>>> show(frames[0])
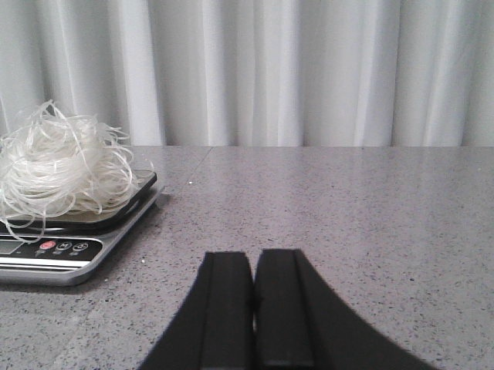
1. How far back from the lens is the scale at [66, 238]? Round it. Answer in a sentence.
From the lens, the scale at [66, 238] is about 13 in away.
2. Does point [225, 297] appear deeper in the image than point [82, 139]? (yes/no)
No.
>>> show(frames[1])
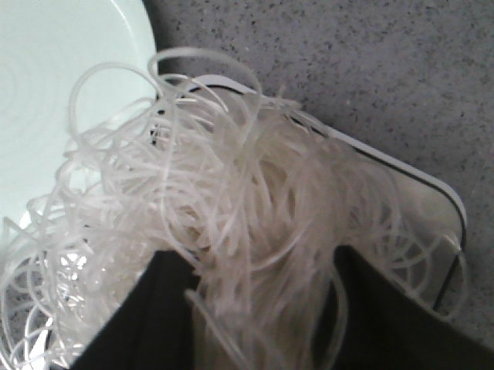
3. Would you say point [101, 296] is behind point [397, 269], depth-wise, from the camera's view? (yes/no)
No.
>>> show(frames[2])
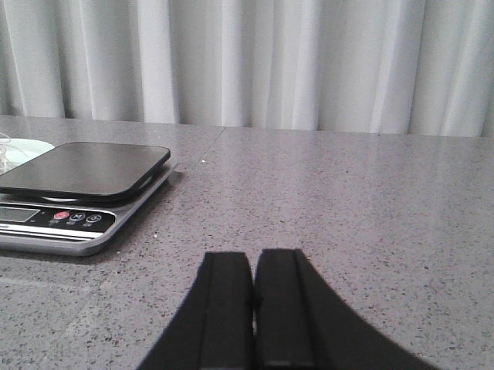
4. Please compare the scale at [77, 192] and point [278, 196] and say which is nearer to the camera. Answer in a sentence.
Comparing the scale at [77, 192] with point [278, 196], the nearer to the camera is the scale at [77, 192].
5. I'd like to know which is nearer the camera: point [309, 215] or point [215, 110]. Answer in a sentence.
In this photo, of point [309, 215] and point [215, 110], the one closer to the camera is point [309, 215].
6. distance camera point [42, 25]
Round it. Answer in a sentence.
From where the picture was taken, point [42, 25] is about 28 in away.
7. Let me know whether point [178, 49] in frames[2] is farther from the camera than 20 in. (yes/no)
Yes.
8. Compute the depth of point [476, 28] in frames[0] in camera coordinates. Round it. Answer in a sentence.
From where the picture was taken, point [476, 28] in frames[0] is about 25 in away.
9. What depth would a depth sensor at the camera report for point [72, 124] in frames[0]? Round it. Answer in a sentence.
The distance between the lens and point [72, 124] in frames[0] is 14 in.
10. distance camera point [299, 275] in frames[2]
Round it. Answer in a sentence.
The camera is separated from point [299, 275] in frames[2] by 4 in.
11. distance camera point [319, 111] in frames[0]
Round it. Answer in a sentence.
The estimated depth of point [319, 111] in frames[0] from the camera is 28 in.
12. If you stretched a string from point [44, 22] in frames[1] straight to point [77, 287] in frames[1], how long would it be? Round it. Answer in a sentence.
Point [44, 22] in frames[1] and point [77, 287] in frames[1] sit about 5 in from each other.
